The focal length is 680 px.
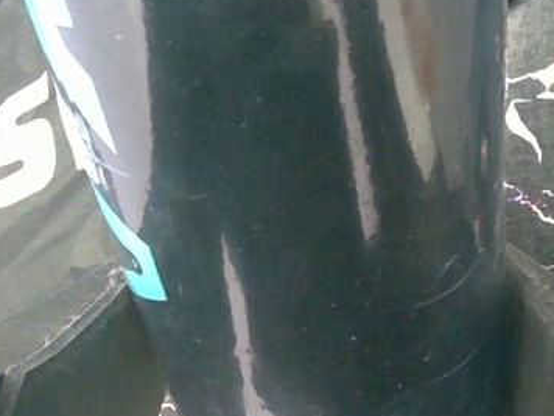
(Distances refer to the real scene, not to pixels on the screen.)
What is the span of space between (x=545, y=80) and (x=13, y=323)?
0.203m

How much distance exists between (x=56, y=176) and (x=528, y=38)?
0.213 metres

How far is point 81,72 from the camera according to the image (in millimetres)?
79

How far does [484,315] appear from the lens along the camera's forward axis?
104 millimetres

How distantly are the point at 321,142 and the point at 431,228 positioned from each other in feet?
0.069

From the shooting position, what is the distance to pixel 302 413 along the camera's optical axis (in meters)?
0.100

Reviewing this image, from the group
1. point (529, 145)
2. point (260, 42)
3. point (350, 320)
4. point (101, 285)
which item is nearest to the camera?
point (260, 42)

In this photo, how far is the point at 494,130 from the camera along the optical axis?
0.295 ft

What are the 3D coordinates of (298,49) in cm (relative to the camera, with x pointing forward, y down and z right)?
(7.1, -1.7, 0.2)

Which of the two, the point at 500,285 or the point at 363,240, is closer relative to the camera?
the point at 363,240

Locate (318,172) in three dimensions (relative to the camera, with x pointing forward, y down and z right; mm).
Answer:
(79, -4, 5)

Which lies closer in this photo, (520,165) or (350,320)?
(350,320)

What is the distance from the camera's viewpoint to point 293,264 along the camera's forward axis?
8.6 centimetres

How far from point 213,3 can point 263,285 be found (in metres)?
0.037

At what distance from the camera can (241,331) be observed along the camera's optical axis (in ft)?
0.308

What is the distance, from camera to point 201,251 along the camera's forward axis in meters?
0.088

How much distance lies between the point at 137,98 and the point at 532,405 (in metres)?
0.081

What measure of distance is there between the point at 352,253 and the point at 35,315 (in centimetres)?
4.9

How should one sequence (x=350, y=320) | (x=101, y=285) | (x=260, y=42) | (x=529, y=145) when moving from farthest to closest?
(x=529, y=145), (x=101, y=285), (x=350, y=320), (x=260, y=42)

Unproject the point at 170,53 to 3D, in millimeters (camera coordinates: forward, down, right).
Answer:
(73, -16, -11)

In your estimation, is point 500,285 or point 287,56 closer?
point 287,56

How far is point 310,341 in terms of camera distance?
92 mm

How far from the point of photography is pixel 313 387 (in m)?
0.097
